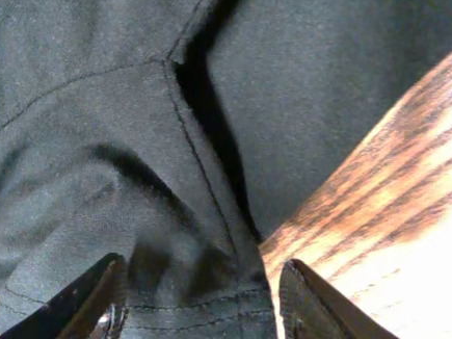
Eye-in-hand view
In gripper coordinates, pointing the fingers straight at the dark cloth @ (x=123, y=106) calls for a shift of 2.2 centimeters to the left and 4.3 centimeters up.
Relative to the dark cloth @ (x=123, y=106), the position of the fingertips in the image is lower.
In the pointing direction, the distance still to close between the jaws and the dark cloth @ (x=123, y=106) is 1.9 centimeters.
